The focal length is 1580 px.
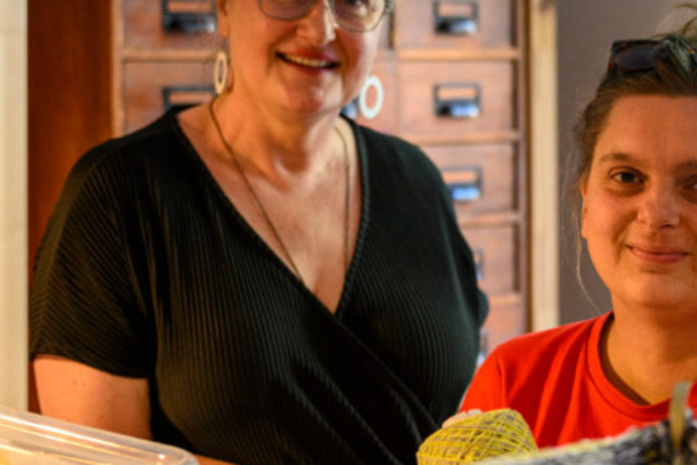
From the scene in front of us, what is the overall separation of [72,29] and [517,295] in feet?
3.05

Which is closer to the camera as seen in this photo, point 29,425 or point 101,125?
point 29,425

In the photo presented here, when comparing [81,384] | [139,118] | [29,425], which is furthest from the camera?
[139,118]

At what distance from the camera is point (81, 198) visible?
194cm

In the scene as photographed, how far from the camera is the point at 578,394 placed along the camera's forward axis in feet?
5.16

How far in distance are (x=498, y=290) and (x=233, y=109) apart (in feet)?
3.24

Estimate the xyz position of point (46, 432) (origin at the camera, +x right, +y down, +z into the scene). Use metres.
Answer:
(-0.22, 0.15, 1.19)

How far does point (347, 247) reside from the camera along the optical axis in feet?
6.71

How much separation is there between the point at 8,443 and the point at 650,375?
64cm

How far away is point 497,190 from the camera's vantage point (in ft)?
9.52

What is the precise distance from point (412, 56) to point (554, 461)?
221cm

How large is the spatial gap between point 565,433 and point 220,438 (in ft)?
1.71

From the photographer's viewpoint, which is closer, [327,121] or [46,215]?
[327,121]

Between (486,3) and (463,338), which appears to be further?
(486,3)

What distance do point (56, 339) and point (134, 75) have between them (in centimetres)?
77

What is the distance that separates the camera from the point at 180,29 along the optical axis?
8.57 feet

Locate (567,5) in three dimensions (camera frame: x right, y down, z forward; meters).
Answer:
(0.45, -0.46, 3.23)

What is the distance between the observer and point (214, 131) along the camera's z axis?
205 cm

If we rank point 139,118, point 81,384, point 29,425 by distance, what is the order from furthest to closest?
point 139,118 > point 81,384 > point 29,425

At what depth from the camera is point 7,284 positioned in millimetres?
2411

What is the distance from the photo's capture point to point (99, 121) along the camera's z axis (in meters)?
2.62

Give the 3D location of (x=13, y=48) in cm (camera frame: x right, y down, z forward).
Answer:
(-50, -27, 241)

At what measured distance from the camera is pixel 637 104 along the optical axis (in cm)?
152
